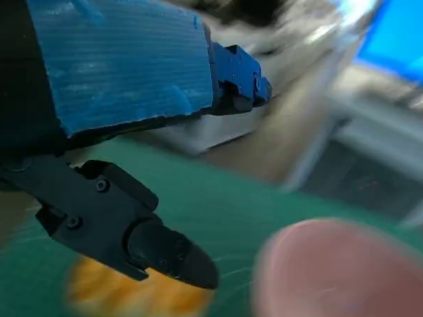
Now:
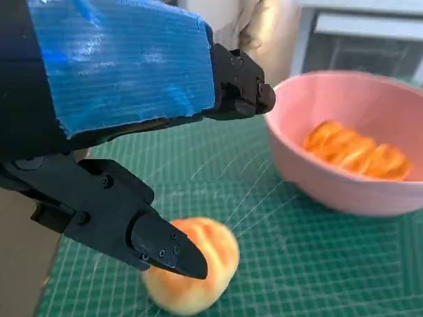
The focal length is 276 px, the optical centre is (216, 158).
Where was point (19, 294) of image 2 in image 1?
out of view
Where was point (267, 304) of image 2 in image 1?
out of view
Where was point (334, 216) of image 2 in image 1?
out of view
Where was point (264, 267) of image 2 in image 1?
out of view
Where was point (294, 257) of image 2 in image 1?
out of view
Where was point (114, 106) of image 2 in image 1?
on the gripper
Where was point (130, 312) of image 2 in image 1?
out of view
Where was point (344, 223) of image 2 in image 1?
out of view
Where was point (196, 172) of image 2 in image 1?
hidden
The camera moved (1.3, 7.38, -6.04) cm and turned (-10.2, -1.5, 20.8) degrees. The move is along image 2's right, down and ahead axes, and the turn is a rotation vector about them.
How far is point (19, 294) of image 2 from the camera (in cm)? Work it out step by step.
Match in image 1: out of view, so can't triangulate
Depth ≈ 22.7 cm
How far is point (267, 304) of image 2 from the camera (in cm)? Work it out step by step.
Match in image 1: out of view, so can't triangulate
Depth ≈ 22.1 cm
